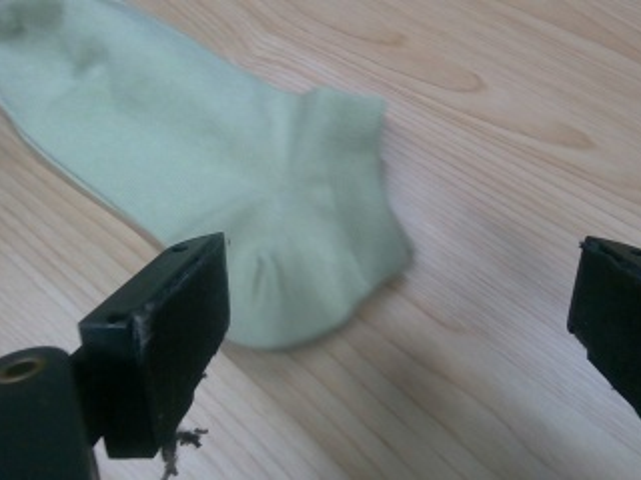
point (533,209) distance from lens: 15.8 centimeters
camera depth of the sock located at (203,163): 17.9 centimeters
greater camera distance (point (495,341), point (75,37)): point (75,37)
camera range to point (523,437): 13.0 centimeters
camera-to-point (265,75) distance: 19.4 centimeters
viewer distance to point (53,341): 15.5 centimeters
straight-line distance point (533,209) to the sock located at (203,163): 13.0 centimeters
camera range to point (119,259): 16.6 centimeters
